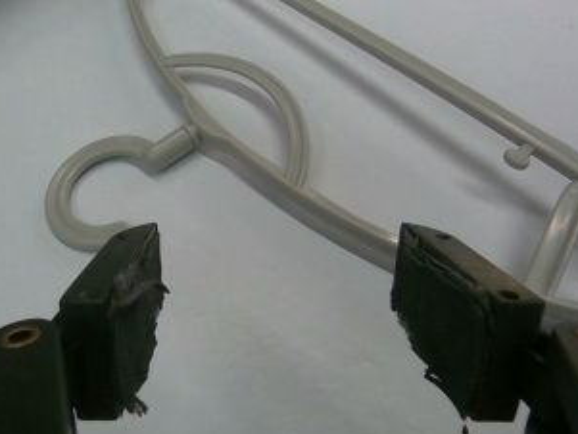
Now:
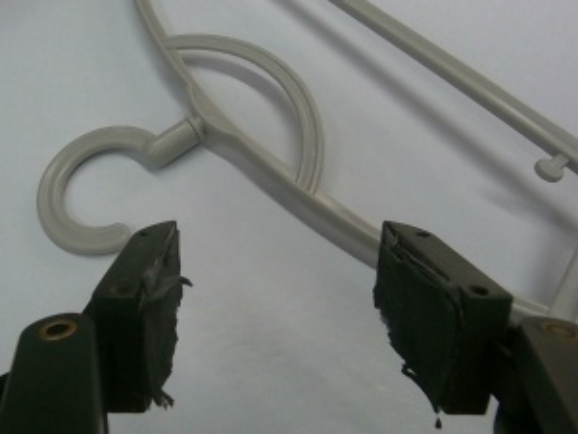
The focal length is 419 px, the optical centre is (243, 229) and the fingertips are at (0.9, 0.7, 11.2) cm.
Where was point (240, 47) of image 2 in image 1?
[232, 62]
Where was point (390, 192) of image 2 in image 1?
[374, 187]
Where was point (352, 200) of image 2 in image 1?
[338, 195]
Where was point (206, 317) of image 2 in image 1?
[197, 313]
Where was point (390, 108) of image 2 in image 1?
[371, 112]
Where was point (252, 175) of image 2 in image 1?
[244, 176]
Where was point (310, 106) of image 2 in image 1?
[297, 112]
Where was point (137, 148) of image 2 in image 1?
[137, 155]
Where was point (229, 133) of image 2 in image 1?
[222, 137]
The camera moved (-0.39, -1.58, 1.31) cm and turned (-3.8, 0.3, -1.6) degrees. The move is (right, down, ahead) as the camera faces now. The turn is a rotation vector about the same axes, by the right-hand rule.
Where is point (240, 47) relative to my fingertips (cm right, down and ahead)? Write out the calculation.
In image 1: (232, 62)
Lens distortion: small
With the camera's turn undone = (232, 62) rotated by (3.8, -0.3, 1.6) degrees = (235, 29)
Shift in y = 29 - 47 = -18 px
Pixels from centre = 29 - 229 = -200 px
Depth = (focal length × move down - pixels from centre × move ahead) / shift = (419 × (-1.58) - (-200) × 1.31) / (-18) = (-662.02 - (-262)) / (-18) = -400.02 / (-18) = 22.2 cm
Right of the camera ≈ -0.1 cm
Down from the camera ≈ -9.8 cm
From the fingertips = (right, down, depth) - fingertips = (-0.1, -9.8, 22.2) - (0.9, 0.7, 11.2) = (-1.0, -10.5, 11.0) cm
Between the fingers? no
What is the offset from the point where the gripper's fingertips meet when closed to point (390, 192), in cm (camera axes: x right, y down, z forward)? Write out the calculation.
In image 1: (374, 187)
Lens distortion: small
With the camera's turn undone = (374, 187) rotated by (3.8, -0.3, 1.6) degrees = (374, 162)
Shift in y = 162 - 192 = -30 px
Pixels from centre = 162 - 229 = -67 px
Depth = (focal length × move down - pixels from centre × move ahead) / shift = (419 × (-1.58) - (-67) × 1.31) / (-30) = (-662.02 - (-87.77)) / (-30) = -574.25 / (-30) = 19.1 cm
Right of the camera = (x - centre x) × depth / focal length = (390 - 243) × 19.1 / 419 = 6.7 cm
Down from the camera = (y - centre y) × depth / focal length = (192 - 229) × 19.1 / 419 = -1.7 cm
From the fingertips = (right, down, depth) - fingertips = (6.7, -1.7, 19.1) - (0.9, 0.7, 11.2) = (5.8, -2.4, 7.9) cm
Between the fingers? no
